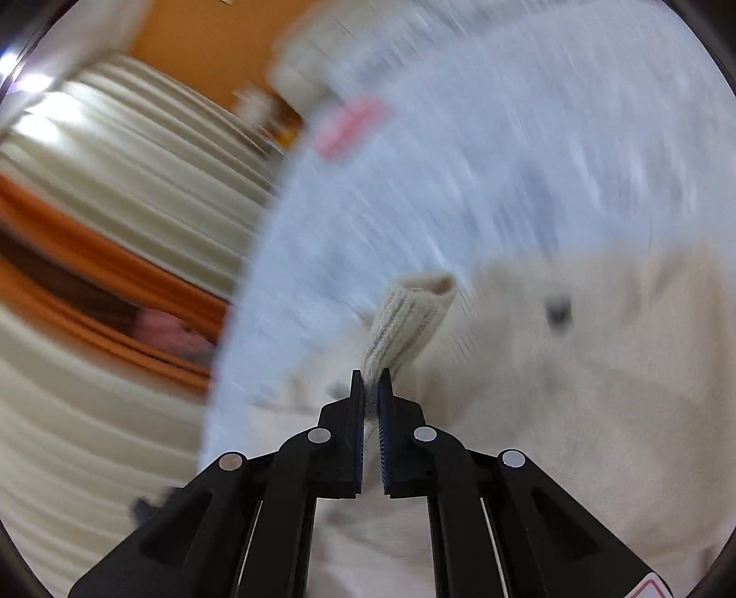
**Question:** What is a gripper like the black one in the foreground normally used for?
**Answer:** It is used to grasp, hold and move objects.

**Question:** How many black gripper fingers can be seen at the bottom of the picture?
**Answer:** Two

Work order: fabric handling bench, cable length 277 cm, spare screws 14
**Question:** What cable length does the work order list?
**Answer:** 277 cm

**Question:** Which sits further from the lens, the ribbed cuff seen at [405, 322] or the spot at [232, 169]?
**Answer:** the spot at [232, 169]

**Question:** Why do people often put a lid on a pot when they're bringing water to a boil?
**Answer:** A lid traps heat and steam, so the water boils faster.

**Question:** What's the spatial distance between the ribbed cuff seen at [405, 322] and the spot at [477, 215]?
**Answer:** 21.2 cm

**Question:** How far from the camera would you say the spot at [477, 215] is?
**Answer:** 28.3 cm

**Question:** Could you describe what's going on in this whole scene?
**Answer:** A black two-fingered gripper is pinching a piece of cream-coloured, ribbed fabric above a pale garment or cloth. The cloth lies on a light blue-white surface, and pale ribbed material with an orange band is blurred on the left.

